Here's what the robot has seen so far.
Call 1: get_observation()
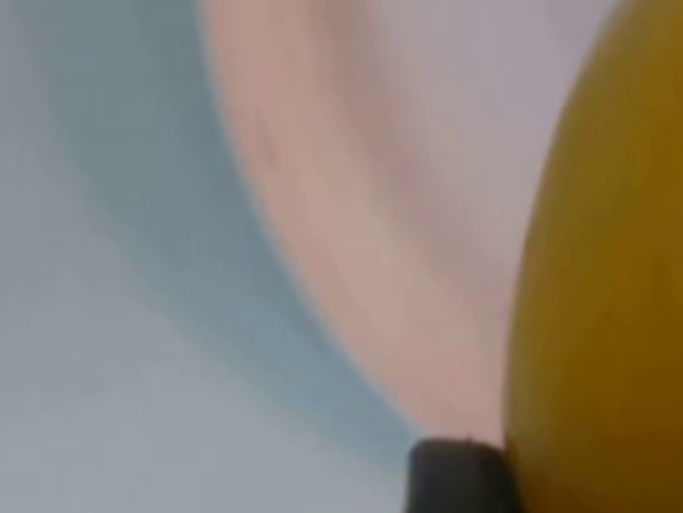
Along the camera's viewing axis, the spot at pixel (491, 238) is 0.229 m out.
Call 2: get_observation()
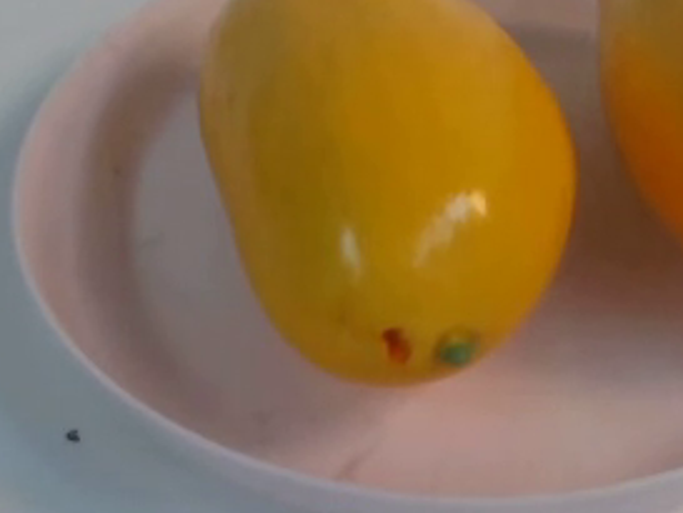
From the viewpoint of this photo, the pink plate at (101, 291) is 0.298 m away.
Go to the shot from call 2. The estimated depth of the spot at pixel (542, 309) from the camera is 0.294 m.
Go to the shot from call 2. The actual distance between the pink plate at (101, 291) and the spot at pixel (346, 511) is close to 0.078 m.
